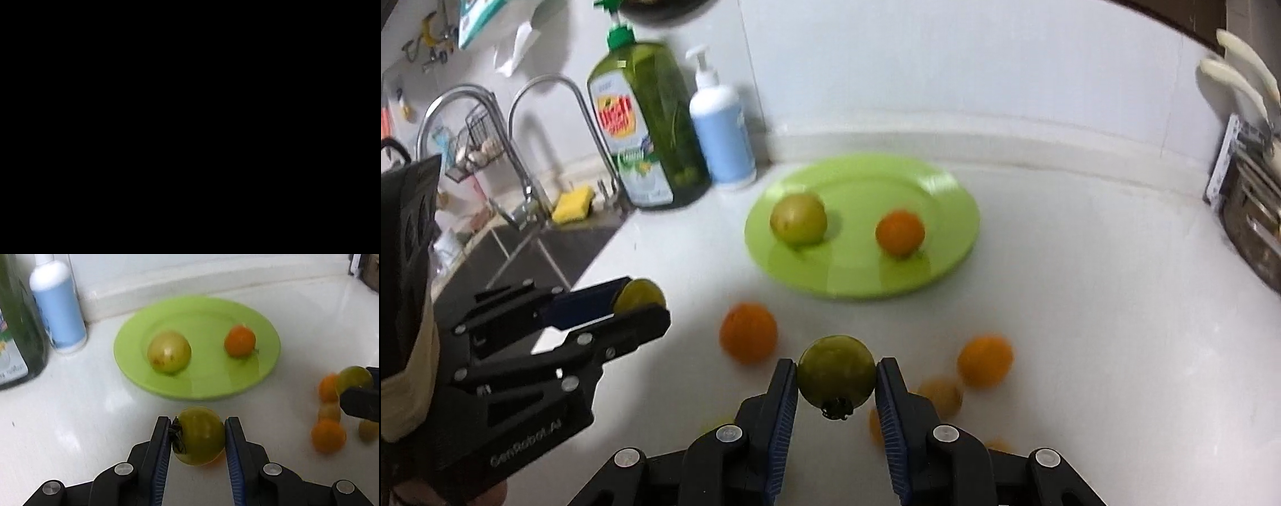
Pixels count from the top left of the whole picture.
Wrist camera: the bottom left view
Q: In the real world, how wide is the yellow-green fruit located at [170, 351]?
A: Maybe 4.8 cm.
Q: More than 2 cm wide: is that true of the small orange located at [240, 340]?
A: Yes.
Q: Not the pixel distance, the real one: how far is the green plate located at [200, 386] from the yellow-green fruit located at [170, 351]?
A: My estimate is 5.0 cm.
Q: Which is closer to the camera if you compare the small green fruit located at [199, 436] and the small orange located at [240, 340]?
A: It's the small green fruit.
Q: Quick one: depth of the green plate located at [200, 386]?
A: It's about 26.1 cm away.
